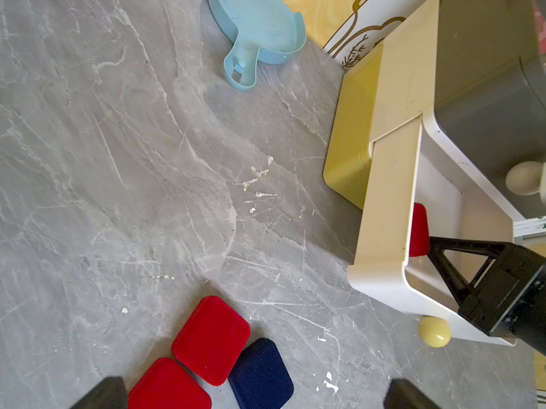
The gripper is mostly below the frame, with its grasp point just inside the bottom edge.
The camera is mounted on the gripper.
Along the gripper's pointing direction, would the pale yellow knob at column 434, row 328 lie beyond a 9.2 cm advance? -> Yes
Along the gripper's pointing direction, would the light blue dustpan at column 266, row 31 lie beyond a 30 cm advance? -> Yes
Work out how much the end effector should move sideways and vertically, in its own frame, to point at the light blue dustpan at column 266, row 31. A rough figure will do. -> 2 cm right / 15 cm up
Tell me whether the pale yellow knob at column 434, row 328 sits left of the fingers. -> No
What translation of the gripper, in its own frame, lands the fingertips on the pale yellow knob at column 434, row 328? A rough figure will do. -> 17 cm right / 9 cm down / 13 cm forward
